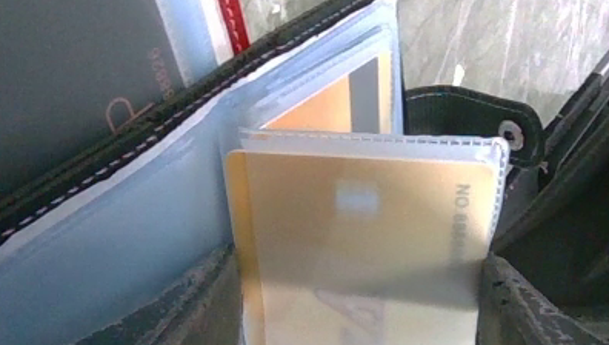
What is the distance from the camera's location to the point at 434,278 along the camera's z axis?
142 millimetres

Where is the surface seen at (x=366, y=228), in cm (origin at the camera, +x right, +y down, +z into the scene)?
(1.3, 1.2, 13.7)

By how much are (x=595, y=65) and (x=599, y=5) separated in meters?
0.042

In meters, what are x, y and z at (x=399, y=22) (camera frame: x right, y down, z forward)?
(0.030, -0.047, 0.209)

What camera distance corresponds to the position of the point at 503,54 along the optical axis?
0.934 feet

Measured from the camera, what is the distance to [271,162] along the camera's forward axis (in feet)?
0.432

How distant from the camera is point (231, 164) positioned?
134mm

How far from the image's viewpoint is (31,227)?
10.9 centimetres

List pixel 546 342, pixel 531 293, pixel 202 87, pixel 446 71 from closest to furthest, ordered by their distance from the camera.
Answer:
pixel 546 342 → pixel 531 293 → pixel 202 87 → pixel 446 71

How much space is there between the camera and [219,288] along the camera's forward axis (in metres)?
0.121

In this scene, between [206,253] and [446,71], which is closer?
[206,253]

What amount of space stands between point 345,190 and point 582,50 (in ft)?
1.022

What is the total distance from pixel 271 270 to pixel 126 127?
4.4 centimetres

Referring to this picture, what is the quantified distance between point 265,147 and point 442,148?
34 millimetres

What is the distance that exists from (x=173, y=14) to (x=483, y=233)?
0.244ft

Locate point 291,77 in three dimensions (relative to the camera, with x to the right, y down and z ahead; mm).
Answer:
(-2, -21, 153)

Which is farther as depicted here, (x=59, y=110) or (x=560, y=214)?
(x=560, y=214)

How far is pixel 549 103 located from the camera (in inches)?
14.04

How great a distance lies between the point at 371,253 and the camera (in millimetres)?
140

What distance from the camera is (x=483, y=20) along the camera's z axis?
261mm

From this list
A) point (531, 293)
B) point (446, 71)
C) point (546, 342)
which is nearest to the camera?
point (546, 342)

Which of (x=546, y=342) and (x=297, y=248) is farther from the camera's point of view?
(x=297, y=248)
